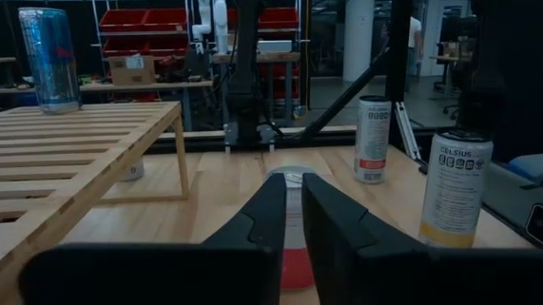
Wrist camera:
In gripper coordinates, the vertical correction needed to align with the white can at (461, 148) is 6.2 cm down.
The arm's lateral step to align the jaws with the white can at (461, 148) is 18.5 cm right.
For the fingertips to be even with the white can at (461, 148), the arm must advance 19.5 cm.
